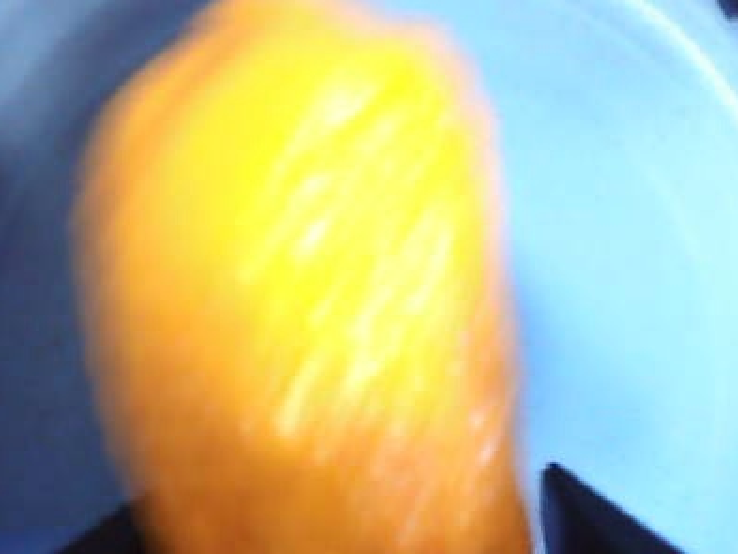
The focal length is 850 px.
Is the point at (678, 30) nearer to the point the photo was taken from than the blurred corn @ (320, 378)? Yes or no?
no
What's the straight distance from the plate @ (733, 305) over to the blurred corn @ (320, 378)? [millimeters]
~103 millimeters
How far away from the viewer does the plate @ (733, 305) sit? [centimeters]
~16.5 centimeters
